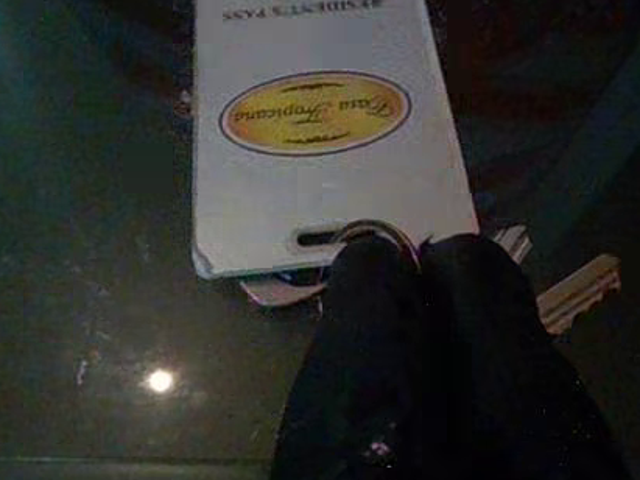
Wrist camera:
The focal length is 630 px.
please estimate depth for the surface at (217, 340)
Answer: 122 millimeters
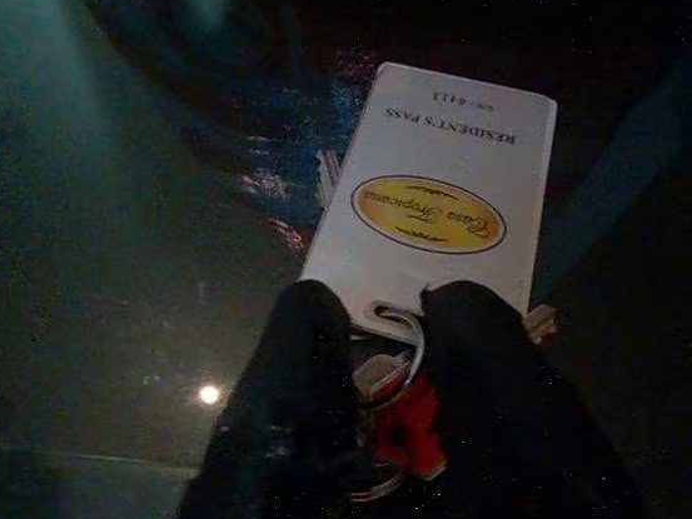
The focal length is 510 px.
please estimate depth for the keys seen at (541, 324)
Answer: 121 millimeters
